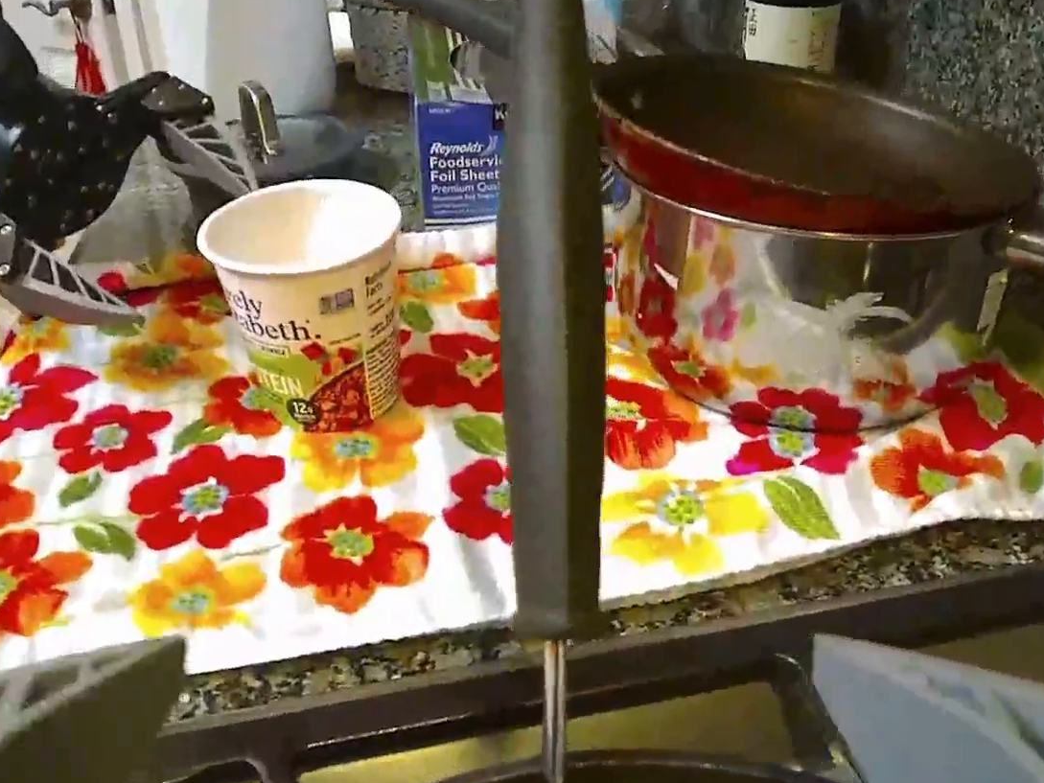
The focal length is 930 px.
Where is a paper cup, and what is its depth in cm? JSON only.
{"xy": [315, 280], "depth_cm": 38.3}
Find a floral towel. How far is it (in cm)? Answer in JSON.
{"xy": [136, 498], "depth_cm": 39.7}
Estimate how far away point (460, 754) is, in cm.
26.9
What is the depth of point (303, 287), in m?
0.385
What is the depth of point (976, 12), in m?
0.586
